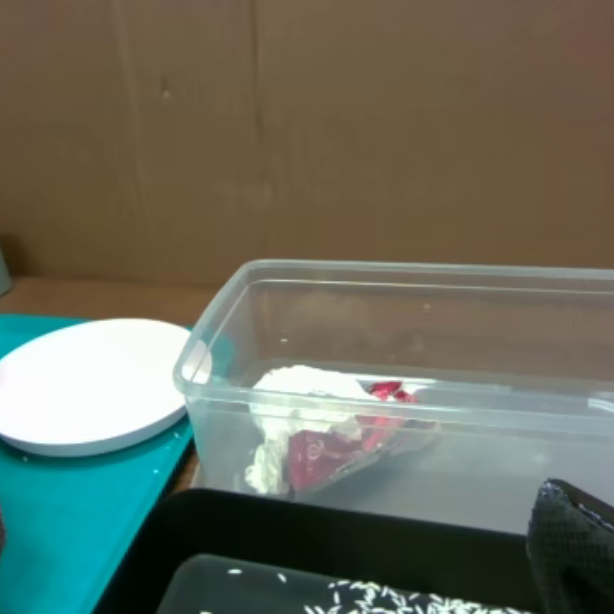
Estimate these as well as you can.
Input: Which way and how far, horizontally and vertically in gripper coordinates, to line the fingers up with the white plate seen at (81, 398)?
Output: left by 5.9 in; down by 7.2 in
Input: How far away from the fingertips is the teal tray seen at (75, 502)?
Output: 11.7 in
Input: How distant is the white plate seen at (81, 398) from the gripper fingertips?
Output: 15.1 in
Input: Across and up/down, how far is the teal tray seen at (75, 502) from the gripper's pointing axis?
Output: left by 4.8 in; down by 7.5 in
